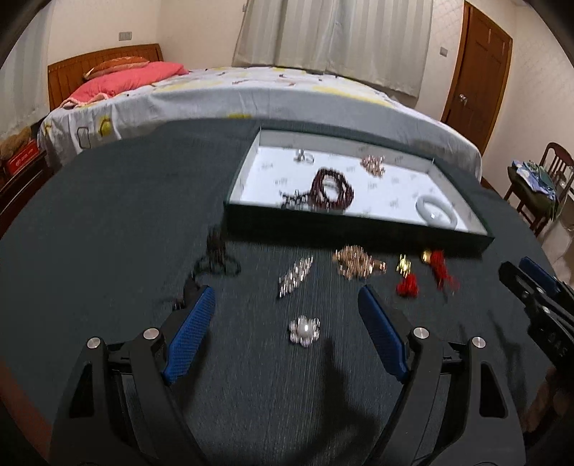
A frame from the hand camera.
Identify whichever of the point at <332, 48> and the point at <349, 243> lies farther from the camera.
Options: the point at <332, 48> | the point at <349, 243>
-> the point at <332, 48>
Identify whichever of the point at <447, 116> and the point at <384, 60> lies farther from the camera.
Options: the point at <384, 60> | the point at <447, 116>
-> the point at <447, 116>
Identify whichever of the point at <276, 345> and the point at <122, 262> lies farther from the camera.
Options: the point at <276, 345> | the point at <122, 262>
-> the point at <122, 262>
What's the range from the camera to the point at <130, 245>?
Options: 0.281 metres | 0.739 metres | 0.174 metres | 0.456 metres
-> 0.174 metres
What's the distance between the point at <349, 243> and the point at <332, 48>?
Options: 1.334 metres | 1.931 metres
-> 1.931 metres
